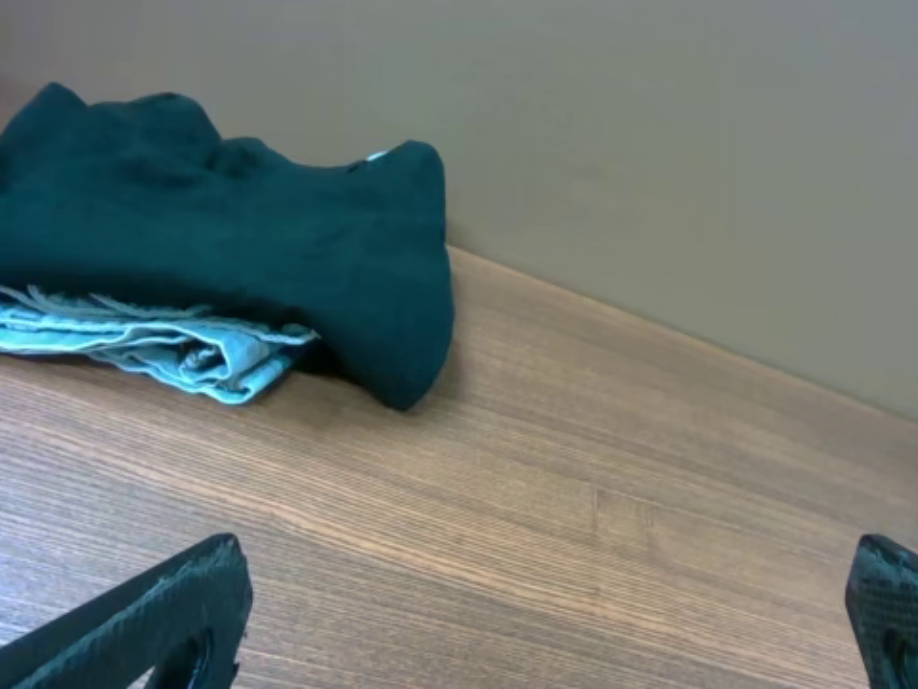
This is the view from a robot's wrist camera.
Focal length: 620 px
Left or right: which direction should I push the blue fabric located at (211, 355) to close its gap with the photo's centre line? Right
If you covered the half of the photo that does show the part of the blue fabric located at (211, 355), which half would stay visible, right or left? Right
